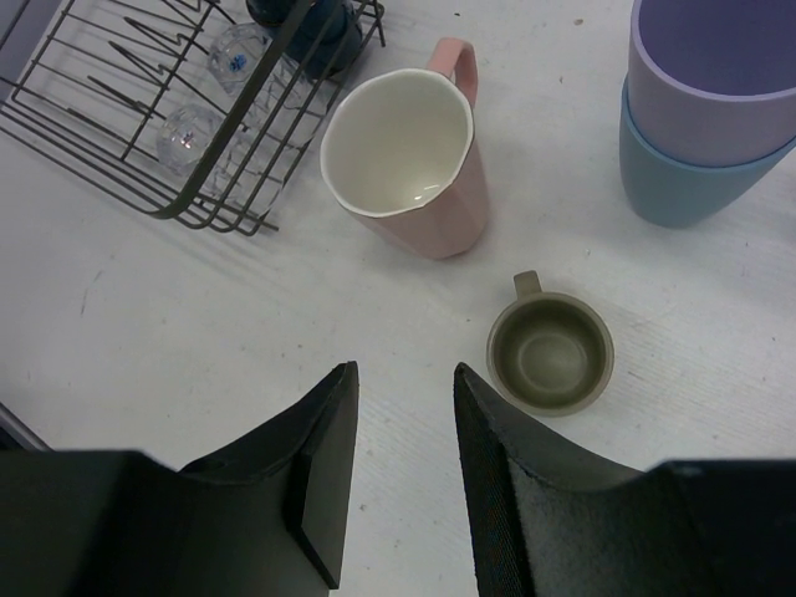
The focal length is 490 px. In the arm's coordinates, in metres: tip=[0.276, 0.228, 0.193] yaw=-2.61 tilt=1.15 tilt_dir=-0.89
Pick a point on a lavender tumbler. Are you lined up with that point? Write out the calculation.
Lavender tumbler: pixel (728, 44)
Spot straight below the gripper: (494, 398)
Error right in the image ~ 0.127 m
Error up in the image ~ 0.147 m
Image right, in the arm's axes = (cos(yaw), sin(yaw)) = (cos(-2.61), sin(-2.61)) = (-0.862, -0.507)
Image up, in the arm's axes = (-sin(yaw), cos(yaw)) = (0.507, -0.862)
Move = error right * image right + error up * image up = 0.127 * (-0.862, -0.507) + 0.147 * (0.507, -0.862) = (-0.035, -0.191) m
Goal = tip + move = (0.276, 0.228) + (-0.035, -0.191) = (0.241, 0.037) m
Distance to move = sqrt((-0.035)**2 + (-0.191)**2) = 0.194 m
Lined up (within 0.02 m)? 0.194 >= 0.02, so no
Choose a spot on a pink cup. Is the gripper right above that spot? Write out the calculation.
Pink cup: pixel (402, 168)
Spot straight below the gripper: (494, 398)
Error right in the image ~ -0.042 m
Error up in the image ~ 0.140 m
Image right, in the arm's axes = (cos(yaw), sin(yaw)) = (cos(-2.61), sin(-2.61)) = (-0.862, -0.507)
Image up, in the arm's axes = (-sin(yaw), cos(yaw)) = (0.507, -0.862)
Move = error right * image right + error up * image up = -0.042 * (-0.862, -0.507) + 0.140 * (0.507, -0.862) = (0.107, -0.099) m
Goal = tip + move = (0.276, 0.228) + (0.107, -0.099) = (0.383, 0.129) m
Distance to move = sqrt(0.107**2 + (-0.099)**2) = 0.146 m
Lined up (within 0.02 m)? 0.146 >= 0.02, so no
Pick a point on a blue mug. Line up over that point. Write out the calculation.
Blue mug: pixel (341, 42)
Spot straight below the gripper: (494, 398)
Error right in the image ~ -0.088 m
Error up in the image ~ 0.248 m
Image right, in the arm's axes = (cos(yaw), sin(yaw)) = (cos(-2.61), sin(-2.61)) = (-0.862, -0.507)
Image up, in the arm's axes = (-sin(yaw), cos(yaw)) = (0.507, -0.862)
Move = error right * image right + error up * image up = -0.088 * (-0.862, -0.507) + 0.248 * (0.507, -0.862) = (0.202, -0.169) m
Goal = tip + move = (0.276, 0.228) + (0.202, -0.169) = (0.478, 0.059) m
Distance to move = sqrt(0.202**2 + (-0.169)**2) = 0.263 m
Lined up before moving (within 0.02 m)? 0.263 >= 0.02, so no
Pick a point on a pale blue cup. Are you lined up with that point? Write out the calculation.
Pale blue cup: pixel (673, 193)
Spot straight below the gripper: (494, 398)
Error right in the image ~ 0.104 m
Error up in the image ~ 0.093 m
Image right, in the arm's axes = (cos(yaw), sin(yaw)) = (cos(-2.61), sin(-2.61)) = (-0.862, -0.507)
Image up, in the arm's axes = (-sin(yaw), cos(yaw)) = (0.507, -0.862)
Move = error right * image right + error up * image up = 0.104 * (-0.862, -0.507) + 0.093 * (0.507, -0.862) = (-0.042, -0.133) m
Goal = tip + move = (0.276, 0.228) + (-0.042, -0.133) = (0.234, 0.095) m
Distance to move = sqrt((-0.042)**2 + (-0.133)**2) = 0.139 m
Lined up (within 0.02 m)? 0.139 >= 0.02, so no
